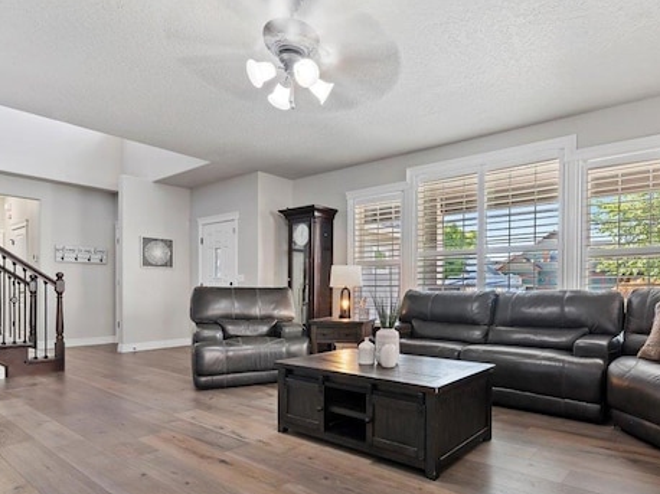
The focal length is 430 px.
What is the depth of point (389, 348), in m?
2.740
